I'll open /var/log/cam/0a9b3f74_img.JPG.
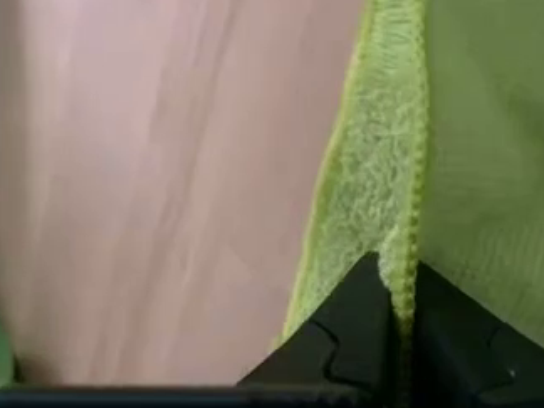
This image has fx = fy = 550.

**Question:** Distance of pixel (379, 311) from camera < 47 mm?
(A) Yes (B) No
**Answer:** (B)

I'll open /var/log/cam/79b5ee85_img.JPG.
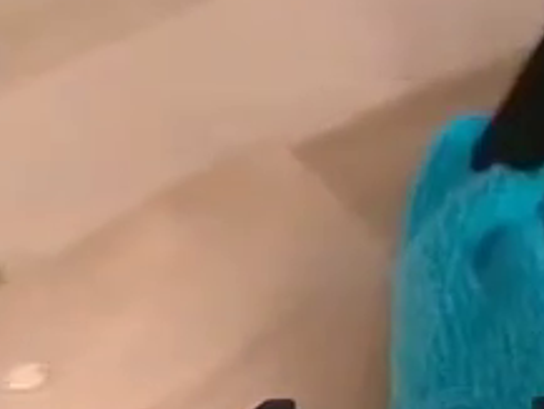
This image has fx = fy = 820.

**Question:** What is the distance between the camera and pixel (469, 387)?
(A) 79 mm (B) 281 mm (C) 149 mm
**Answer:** (C)

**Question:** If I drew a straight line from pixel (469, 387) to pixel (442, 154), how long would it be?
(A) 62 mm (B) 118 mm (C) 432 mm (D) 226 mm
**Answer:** (A)

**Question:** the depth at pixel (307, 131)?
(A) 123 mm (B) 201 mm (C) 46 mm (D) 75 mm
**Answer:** (B)

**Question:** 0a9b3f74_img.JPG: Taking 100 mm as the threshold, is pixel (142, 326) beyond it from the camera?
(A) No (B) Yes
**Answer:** (B)

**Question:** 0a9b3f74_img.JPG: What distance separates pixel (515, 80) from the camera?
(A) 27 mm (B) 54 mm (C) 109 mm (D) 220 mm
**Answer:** (C)

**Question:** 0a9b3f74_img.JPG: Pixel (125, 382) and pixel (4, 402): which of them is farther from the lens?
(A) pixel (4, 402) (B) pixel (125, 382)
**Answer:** (B)

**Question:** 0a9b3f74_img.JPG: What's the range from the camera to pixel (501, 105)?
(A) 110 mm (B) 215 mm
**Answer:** (A)

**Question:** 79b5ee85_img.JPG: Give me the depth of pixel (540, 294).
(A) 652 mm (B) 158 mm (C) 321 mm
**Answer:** (B)

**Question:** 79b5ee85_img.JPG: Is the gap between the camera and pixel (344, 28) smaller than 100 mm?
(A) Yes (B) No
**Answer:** (B)

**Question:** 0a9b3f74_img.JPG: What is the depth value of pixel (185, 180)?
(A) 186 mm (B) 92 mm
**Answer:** (A)

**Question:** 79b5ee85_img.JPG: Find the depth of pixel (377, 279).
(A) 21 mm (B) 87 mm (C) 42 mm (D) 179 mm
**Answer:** (D)

